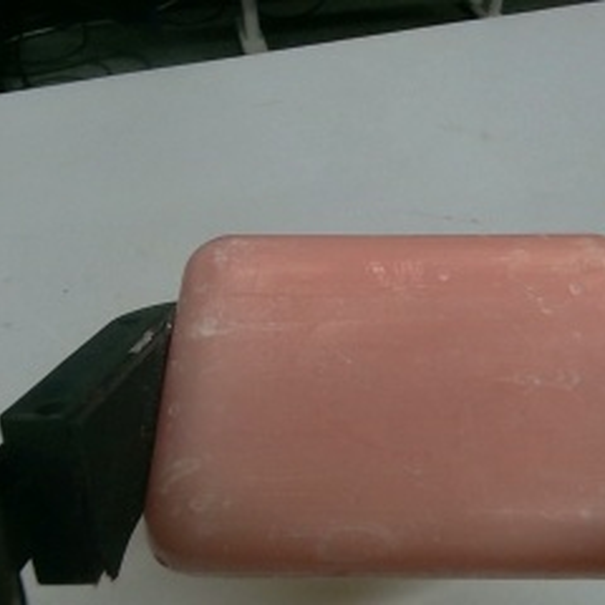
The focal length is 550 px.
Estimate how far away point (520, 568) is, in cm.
6.7
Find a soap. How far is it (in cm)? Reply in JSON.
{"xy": [422, 427], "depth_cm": 7.2}
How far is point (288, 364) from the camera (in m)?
0.08
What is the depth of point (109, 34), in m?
1.43
